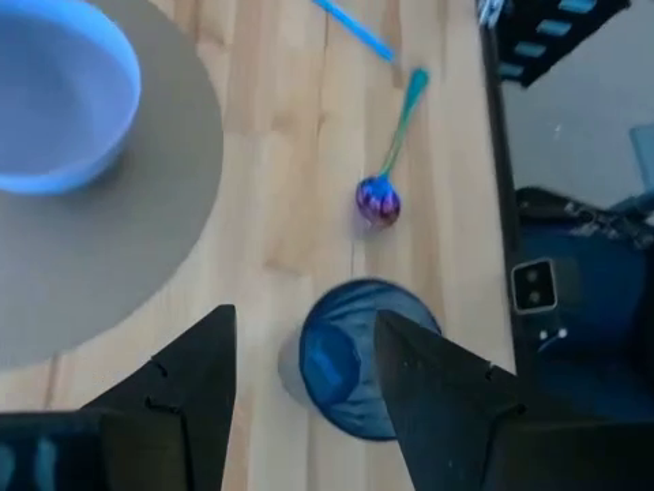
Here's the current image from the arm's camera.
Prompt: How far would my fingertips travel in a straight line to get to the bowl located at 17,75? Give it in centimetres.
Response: approximately 35.3 cm

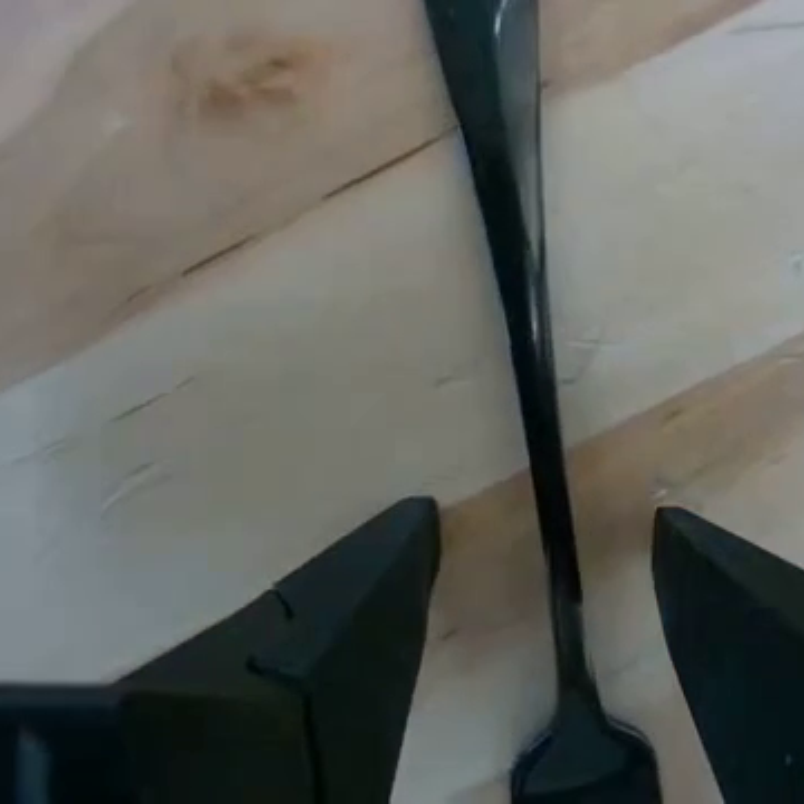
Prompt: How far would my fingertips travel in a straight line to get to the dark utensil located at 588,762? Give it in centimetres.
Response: approximately 3.3 cm

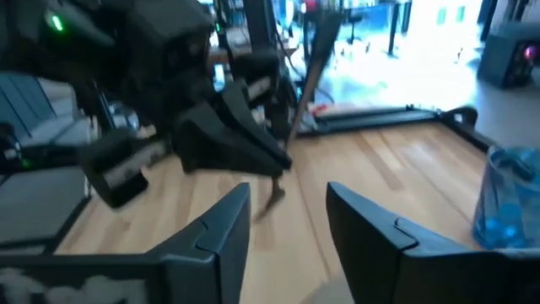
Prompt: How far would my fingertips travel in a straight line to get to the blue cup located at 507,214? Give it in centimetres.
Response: approximately 31.7 cm

